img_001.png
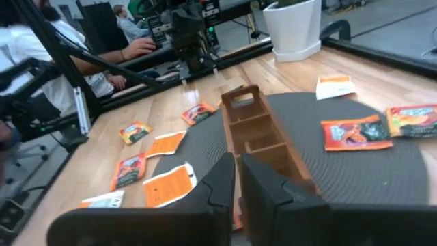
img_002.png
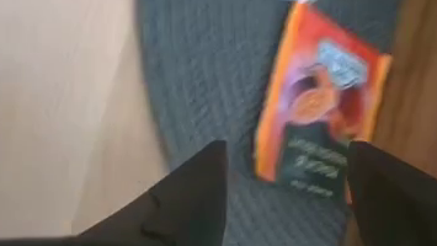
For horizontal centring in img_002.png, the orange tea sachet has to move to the left.
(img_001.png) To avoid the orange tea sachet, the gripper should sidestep left.
